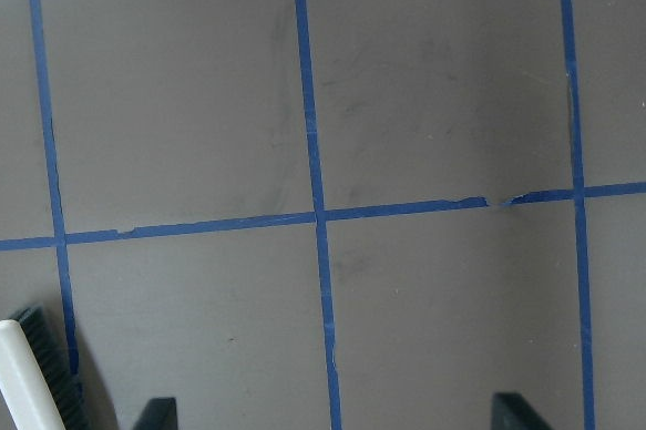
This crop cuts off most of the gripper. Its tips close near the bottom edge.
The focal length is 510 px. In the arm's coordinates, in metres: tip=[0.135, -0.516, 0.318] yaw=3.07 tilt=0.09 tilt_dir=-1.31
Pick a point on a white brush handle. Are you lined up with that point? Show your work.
White brush handle: at (4, 343)
Spot straight below the gripper: (318, 280)
Gap right in the picture ≈ -0.266 m
Gap up in the picture ≈ -0.041 m
Picture right, in the arm's axes = (cos(yaw), sin(yaw)) = (cos(3.07), sin(3.07)) = (-0.997, 0.072)
Picture up, in the arm's axes = (-sin(yaw), cos(yaw)) = (-0.072, -0.997)
Move = gap right × picture right + gap up × picture up = -0.266 × (-0.997, 0.072) + (-0.041) × (-0.072, -0.997) = (0.268, 0.022) m
Goal = tip + move = (0.135, -0.516) + (0.268, 0.022) = (0.403, -0.494) m
Distance to move = √(0.268² + 0.022²) = 0.269 m
Lined up (within 0.02 m)? 0.269 ≥ 0.02, so no
